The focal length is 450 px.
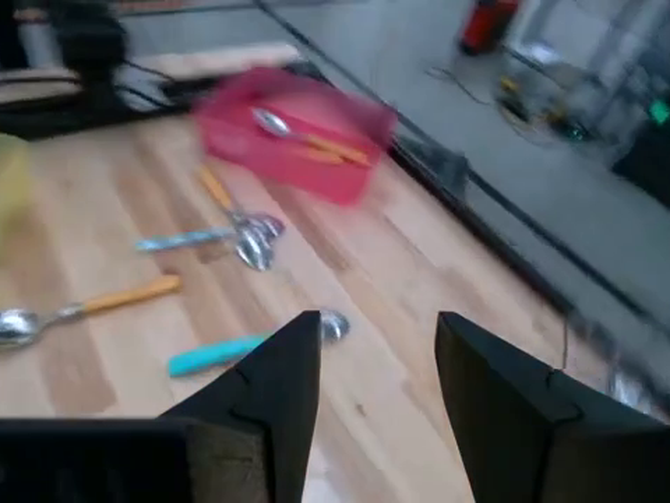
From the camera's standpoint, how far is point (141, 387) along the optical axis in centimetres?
41.3

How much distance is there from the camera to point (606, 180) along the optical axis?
245.5cm

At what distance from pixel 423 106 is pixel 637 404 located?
2370 mm

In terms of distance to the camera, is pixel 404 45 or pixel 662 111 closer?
pixel 662 111

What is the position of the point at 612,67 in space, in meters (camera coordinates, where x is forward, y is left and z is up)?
(2.661, -1.649, 1.092)

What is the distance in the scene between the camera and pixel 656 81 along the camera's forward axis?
2.417 metres

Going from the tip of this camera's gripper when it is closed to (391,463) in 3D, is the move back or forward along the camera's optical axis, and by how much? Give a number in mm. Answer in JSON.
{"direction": "forward", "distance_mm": 304}

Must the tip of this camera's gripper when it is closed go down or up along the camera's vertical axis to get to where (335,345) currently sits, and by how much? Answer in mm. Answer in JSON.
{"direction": "down", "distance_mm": 82}

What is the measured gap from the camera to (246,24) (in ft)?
9.079

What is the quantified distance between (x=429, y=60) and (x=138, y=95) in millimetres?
2762

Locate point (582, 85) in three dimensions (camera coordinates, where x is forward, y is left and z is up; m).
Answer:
(2.810, -1.554, 1.037)

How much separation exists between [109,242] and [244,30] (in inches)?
101.49

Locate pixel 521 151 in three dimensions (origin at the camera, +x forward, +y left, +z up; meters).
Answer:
(2.489, -1.030, 0.551)

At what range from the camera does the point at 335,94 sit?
71.7 cm

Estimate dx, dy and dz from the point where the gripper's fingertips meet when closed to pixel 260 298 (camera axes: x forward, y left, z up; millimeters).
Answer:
(396, 95, -33)

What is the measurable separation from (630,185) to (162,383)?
2776 mm

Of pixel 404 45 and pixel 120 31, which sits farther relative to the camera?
pixel 404 45

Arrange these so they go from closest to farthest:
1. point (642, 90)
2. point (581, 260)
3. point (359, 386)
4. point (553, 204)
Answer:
point (359, 386) → point (581, 260) → point (553, 204) → point (642, 90)

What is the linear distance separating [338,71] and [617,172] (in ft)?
5.624

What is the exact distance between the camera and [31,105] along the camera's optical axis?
60.6 cm

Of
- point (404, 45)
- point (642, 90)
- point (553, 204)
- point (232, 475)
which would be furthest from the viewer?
point (404, 45)

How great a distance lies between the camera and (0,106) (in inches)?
23.28

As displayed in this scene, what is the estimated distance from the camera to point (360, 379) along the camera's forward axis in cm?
46.5

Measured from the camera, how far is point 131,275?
1.596ft

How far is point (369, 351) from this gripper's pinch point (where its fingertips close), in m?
0.391

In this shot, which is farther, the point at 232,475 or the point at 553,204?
the point at 553,204

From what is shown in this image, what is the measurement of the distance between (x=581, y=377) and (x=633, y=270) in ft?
5.838
